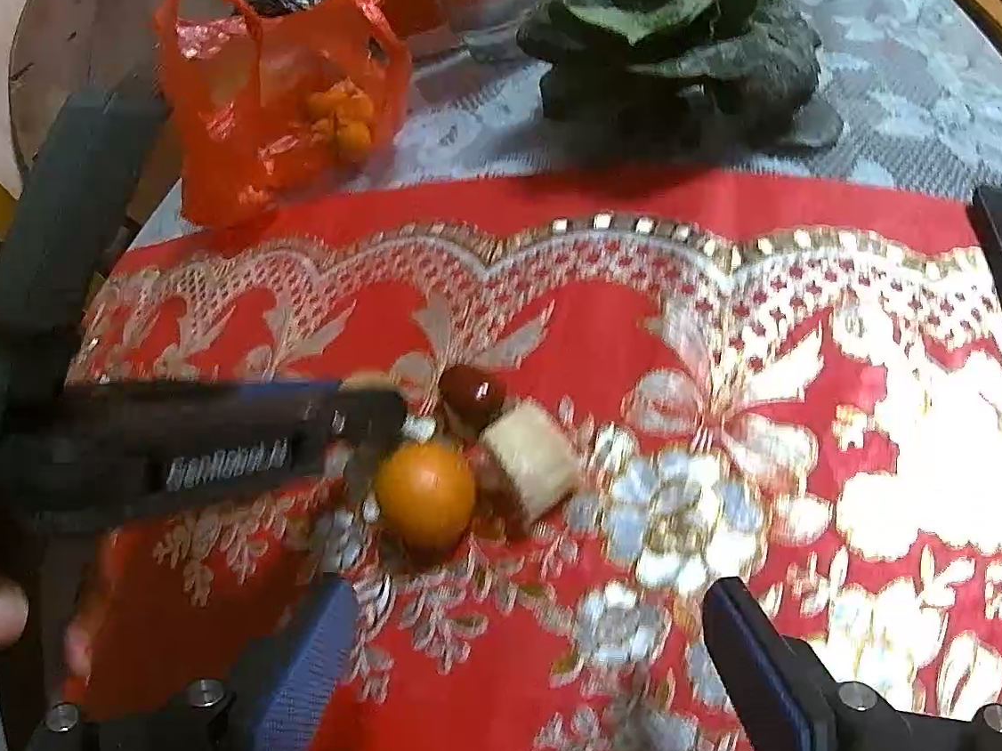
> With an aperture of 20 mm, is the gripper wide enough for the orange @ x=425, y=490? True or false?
False
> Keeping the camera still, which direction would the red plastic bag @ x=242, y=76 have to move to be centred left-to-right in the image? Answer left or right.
Right
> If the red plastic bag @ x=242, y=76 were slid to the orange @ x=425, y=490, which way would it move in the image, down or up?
Down
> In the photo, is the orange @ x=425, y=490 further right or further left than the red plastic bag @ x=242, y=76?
Right
